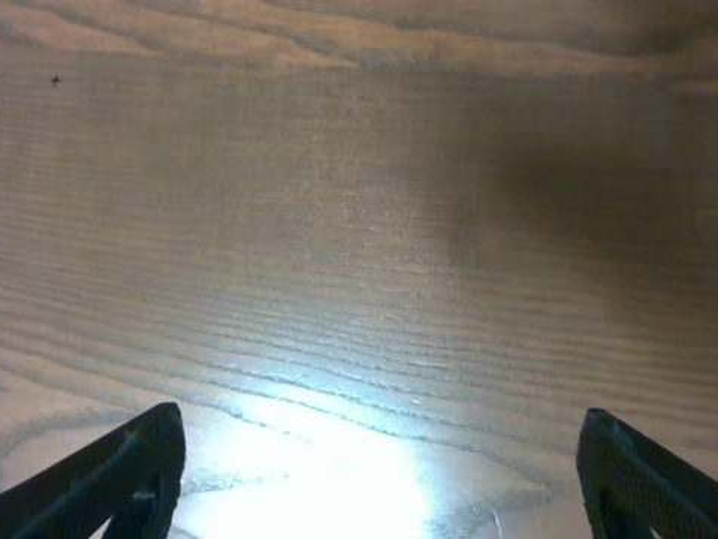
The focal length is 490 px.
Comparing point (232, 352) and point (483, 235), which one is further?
point (232, 352)

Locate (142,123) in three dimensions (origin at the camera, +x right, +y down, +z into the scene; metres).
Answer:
(-0.110, -0.074, 0.251)

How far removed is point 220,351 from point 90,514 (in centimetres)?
16.9

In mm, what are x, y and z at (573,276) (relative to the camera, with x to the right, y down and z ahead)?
(94, 3, 208)

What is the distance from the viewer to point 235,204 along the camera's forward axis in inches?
9.43

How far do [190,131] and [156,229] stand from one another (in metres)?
0.052

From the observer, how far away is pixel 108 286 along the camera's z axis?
251mm

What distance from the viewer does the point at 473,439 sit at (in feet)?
0.701

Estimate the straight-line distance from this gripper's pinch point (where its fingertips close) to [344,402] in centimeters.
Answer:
13.4

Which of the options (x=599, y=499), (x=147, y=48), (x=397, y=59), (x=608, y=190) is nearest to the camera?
(x=599, y=499)

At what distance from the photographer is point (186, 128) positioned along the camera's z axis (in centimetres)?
24.6

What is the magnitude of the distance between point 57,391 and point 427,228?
0.673 ft

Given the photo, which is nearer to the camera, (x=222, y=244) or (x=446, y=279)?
(x=446, y=279)

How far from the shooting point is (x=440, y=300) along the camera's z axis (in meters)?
0.219

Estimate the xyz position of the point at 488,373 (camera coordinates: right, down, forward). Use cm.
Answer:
(5.8, 4.6, 21.3)

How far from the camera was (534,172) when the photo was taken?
0.212 metres

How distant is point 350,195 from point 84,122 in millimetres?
148

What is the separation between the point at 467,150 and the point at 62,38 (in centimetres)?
22.2

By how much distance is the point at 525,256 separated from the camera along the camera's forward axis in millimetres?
212

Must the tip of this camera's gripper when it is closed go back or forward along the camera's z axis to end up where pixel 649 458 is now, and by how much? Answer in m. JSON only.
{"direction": "back", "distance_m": 0.021}

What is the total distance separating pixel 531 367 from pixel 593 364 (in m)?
0.026

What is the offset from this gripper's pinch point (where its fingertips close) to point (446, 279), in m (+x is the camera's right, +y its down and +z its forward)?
(0.035, -0.030, 0.124)

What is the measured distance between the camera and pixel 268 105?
0.238 meters

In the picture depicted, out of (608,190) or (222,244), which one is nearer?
(608,190)

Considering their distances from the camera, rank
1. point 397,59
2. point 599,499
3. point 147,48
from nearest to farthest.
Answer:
point 599,499
point 397,59
point 147,48

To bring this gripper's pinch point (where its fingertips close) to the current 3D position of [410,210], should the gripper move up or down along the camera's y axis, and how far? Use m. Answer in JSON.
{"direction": "up", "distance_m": 0.062}

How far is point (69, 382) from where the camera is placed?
0.831 feet
